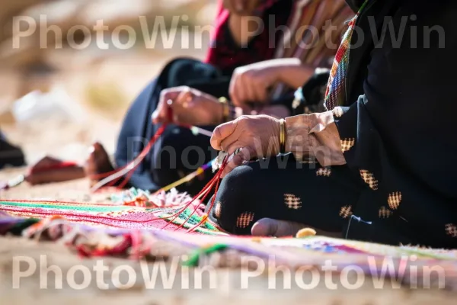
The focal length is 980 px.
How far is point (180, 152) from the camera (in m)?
2.014
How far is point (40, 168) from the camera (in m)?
2.391
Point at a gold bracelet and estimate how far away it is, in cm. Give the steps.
Pixel: (282, 136)
Opposite edges: (282, 119), (282, 152)
Span in the image = 152 - 119 = 33 px
True span ≈ 5.5 cm
Depth = focal length × true span / span in the image = 980 × 5.5 / 33 = 163.3 cm
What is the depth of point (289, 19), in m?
2.384
